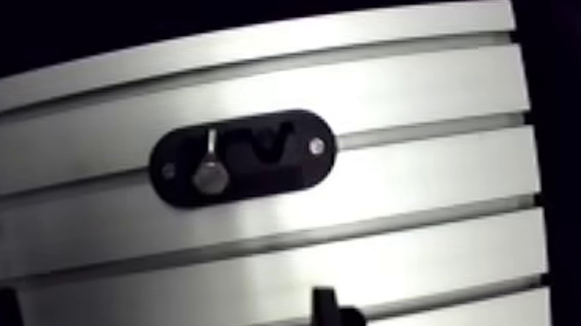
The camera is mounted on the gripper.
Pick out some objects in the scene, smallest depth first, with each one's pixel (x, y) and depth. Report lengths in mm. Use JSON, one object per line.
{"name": "silver metal bolt", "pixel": [211, 177], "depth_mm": 288}
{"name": "black oval plate", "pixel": [287, 150], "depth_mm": 324}

